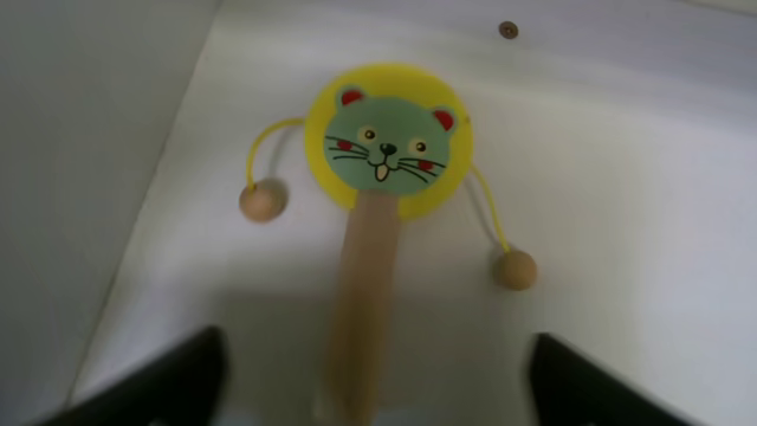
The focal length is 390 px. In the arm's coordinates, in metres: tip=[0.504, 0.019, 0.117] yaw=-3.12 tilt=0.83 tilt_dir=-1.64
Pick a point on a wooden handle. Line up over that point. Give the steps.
Wooden handle: at (369, 250)
Spot straight below the gripper: (375, 336)
Gap right in the image ~ -0.002 m
Gap up in the image ~ 0.024 m
Image right, in the arm's axes = (cos(yaw), sin(yaw)) = (cos(-3.12), sin(-3.12)) = (-1.000, -0.022)
Image up, in the arm's axes = (-sin(yaw), cos(yaw)) = (0.022, -1.000)
Move = gap right * image right + gap up * image up = -0.002 * (-1.000, -0.022) + 0.024 * (0.022, -1.000) = (0.003, -0.024) m
Target = tip + move = (0.504, 0.019) + (0.003, -0.024) = (0.507, -0.005) m
Distance to move = sqrt(0.003**2 + (-0.024)**2) = 0.024 m
Lined up before the move (within 0.02 m)? 0.024 >= 0.02, so no
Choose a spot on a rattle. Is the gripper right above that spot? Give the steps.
Rattle: at (387, 123)
Spot straight below the gripper: (375, 336)
Gap right in the image ~ 0.002 m
Gap up in the image ~ 0.065 m
Image right, in the arm's axes = (cos(yaw), sin(yaw)) = (cos(-3.12), sin(-3.12)) = (-1.000, -0.022)
Image up, in the arm's axes = (-sin(yaw), cos(yaw)) = (0.022, -1.000)
Move = gap right * image right + gap up * image up = 0.002 * (-1.000, -0.022) + 0.065 * (0.022, -1.000) = (-0.001, -0.065) m
Target = tip + move = (0.504, 0.019) + (-0.001, -0.065) = (0.503, -0.046) m
Distance to move = sqrt((-0.001)**2 + (-0.065)**2) = 0.065 m
Lined up (within 0.02 m)? 0.065 >= 0.02, so no
